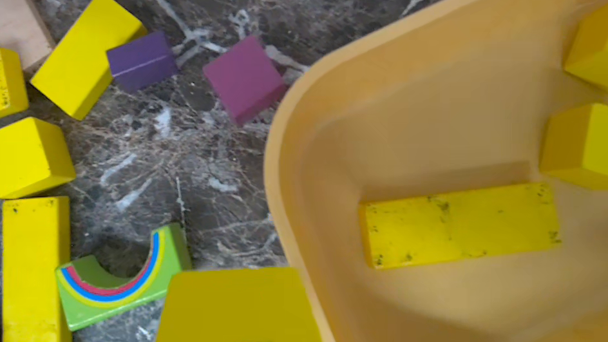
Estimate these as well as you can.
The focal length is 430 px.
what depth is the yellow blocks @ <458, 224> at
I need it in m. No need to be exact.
0.21 m
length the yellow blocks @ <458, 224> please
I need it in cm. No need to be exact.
9 cm
